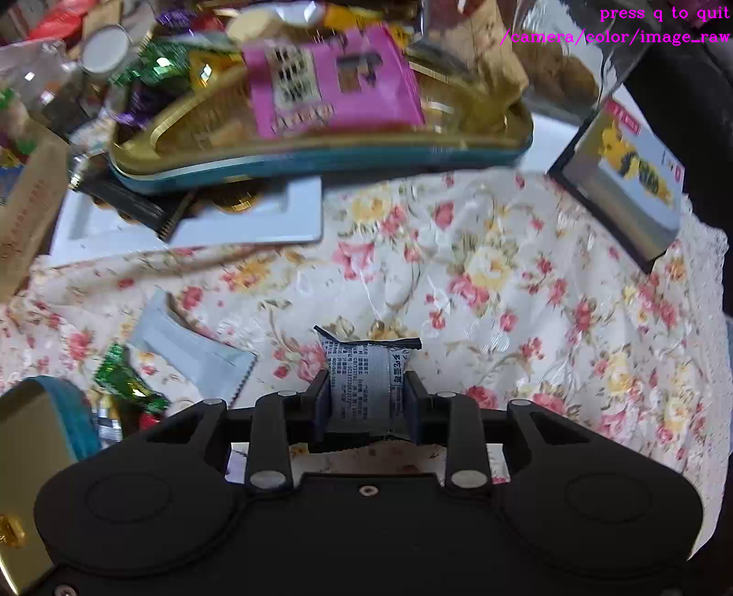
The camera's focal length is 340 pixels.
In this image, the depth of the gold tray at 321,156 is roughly eighteen centimetres.
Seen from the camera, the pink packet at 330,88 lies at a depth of seventeen centimetres.
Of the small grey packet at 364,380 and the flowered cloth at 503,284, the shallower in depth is the small grey packet.
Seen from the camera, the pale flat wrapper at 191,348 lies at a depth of seventeen centimetres.
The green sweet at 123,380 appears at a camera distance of seventeen centimetres.
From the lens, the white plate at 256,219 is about twenty centimetres away.
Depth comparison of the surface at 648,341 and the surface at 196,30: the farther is the surface at 648,341.
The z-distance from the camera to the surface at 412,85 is eighteen centimetres.
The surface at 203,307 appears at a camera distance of nineteen centimetres.
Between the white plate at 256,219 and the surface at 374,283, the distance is eight centimetres.
